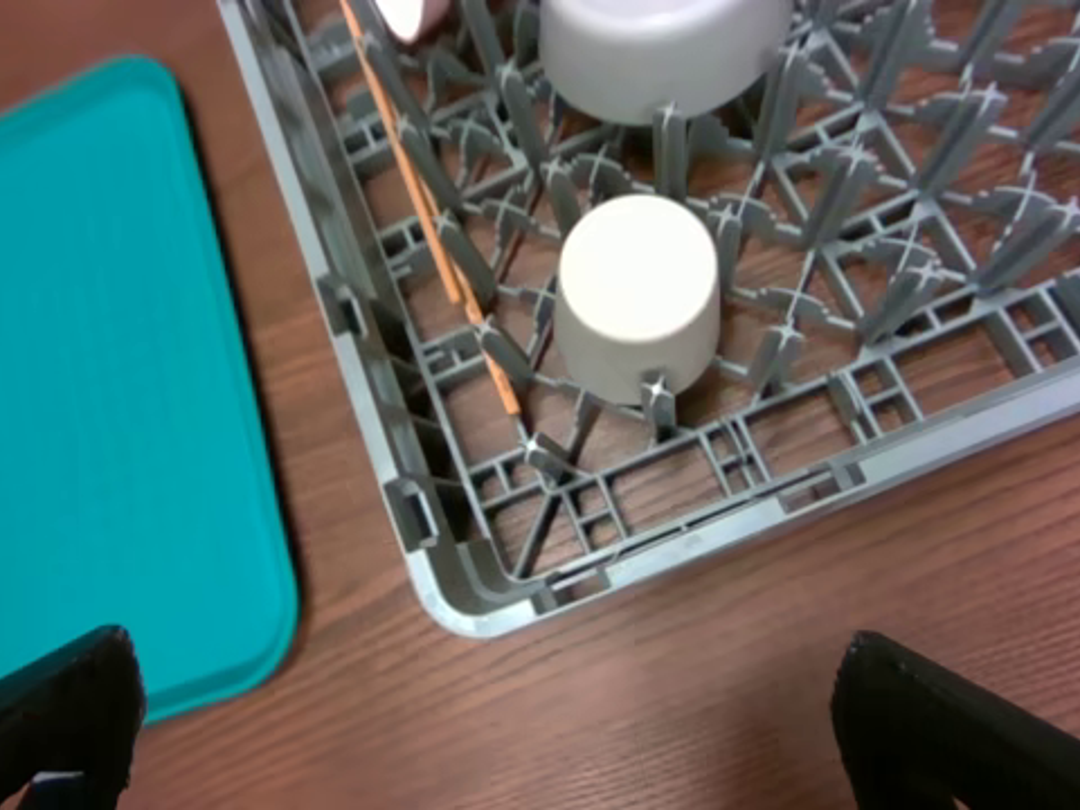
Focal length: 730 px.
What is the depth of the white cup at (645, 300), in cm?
25.7
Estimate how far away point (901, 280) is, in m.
0.271
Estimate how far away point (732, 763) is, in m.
0.330
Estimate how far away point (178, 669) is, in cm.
40.4
